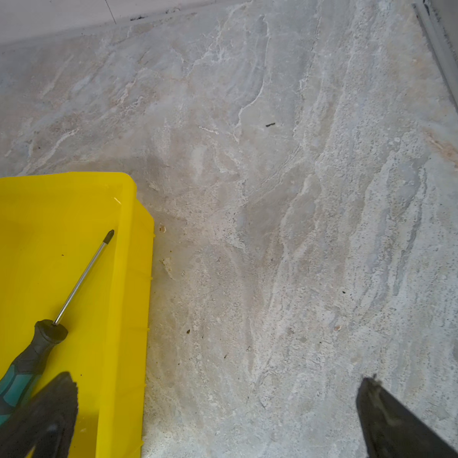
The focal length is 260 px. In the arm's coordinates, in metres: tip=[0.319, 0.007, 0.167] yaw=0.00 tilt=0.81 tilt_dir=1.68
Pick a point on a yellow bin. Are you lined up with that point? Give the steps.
Yellow bin: pixel (21, 231)
Where the gripper would land, going straight down: (243, 356)
Offset right in the image ≈ -0.243 m
Offset up in the image ≈ 0.119 m
Image right, in the arm's axes = (cos(yaw), sin(yaw)) = (cos(0.00), sin(0.00)) = (1.000, 0.000)
Image up, in the arm's axes = (-sin(yaw), cos(yaw)) = (0.000, 1.000)
Move = offset right × image right + offset up × image up = -0.243 × (1.000, 0.000) + 0.119 × (0.000, 1.000) = (-0.243, 0.119) m
Target = tip + move = (0.319, 0.007) + (-0.243, 0.119) = (0.076, 0.126) m
Length of the move = √((-0.243)² + 0.119²) = 0.271 m
Lined up (within 0.02 m)? 0.271 ≥ 0.02, so no
